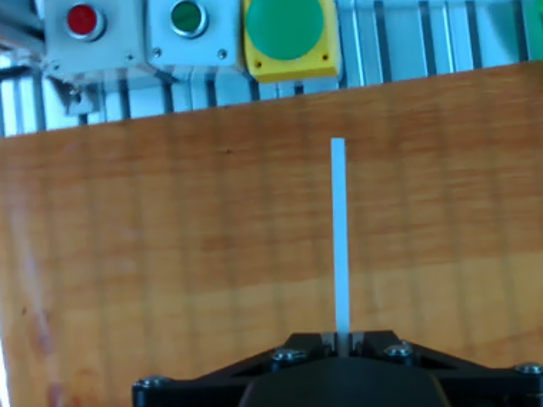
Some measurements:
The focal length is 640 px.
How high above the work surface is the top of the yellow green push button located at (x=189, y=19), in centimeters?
It reaches 8.2 centimetres.
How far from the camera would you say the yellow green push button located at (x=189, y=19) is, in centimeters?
That's 50.7 centimetres.
